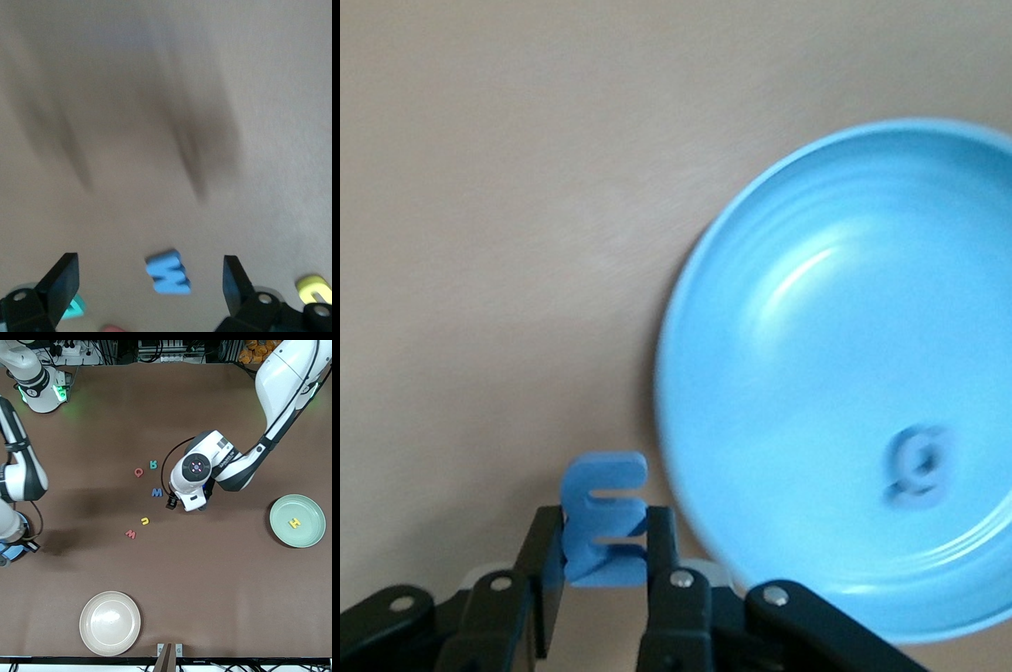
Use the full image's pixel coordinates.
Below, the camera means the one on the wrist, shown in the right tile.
<question>What would a ruler say the small blue letter at 604,518 is, lengthwise?</question>
<answer>36 mm</answer>
<question>Width of the small blue letter at 604,518 please.</question>
<answer>22 mm</answer>
<question>Of the small blue letter at 604,518 and the sky-blue plate at 807,347, which has the smaller depth?</question>
<answer>The small blue letter</answer>
